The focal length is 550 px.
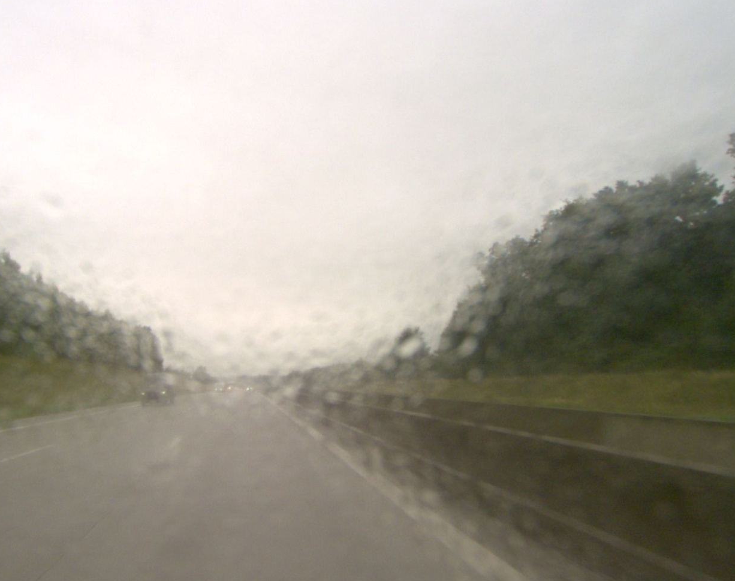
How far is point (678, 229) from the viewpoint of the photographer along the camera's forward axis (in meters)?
76.6

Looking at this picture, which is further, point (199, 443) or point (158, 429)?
point (158, 429)

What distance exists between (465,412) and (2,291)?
167 ft

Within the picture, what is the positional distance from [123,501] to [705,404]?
3645 centimetres

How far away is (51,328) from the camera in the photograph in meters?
67.1

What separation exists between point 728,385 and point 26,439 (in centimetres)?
3793

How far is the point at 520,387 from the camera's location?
193ft

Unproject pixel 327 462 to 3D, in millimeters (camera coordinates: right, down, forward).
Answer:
(-868, 3463, 10698)

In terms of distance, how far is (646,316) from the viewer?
6396 cm

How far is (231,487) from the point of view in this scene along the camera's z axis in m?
8.04

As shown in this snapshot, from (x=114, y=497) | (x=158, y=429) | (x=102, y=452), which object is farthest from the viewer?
(x=158, y=429)

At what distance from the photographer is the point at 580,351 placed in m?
66.8

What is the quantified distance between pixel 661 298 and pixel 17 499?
65.8m

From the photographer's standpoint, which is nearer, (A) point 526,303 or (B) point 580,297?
(B) point 580,297

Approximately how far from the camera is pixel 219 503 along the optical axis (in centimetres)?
691

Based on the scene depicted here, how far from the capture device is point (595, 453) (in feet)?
31.7

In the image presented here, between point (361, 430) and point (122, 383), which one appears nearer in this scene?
point (361, 430)

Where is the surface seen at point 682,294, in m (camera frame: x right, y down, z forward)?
(29.52, 1.31, 62.92)

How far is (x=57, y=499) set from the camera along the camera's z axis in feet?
22.3

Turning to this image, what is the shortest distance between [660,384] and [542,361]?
1454 inches

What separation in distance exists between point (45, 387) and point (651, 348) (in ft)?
194

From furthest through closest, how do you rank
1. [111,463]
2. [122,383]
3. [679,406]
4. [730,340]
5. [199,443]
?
[122,383] → [730,340] → [679,406] → [199,443] → [111,463]

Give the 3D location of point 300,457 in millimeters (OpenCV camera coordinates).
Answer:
(-1508, 3581, 11360)
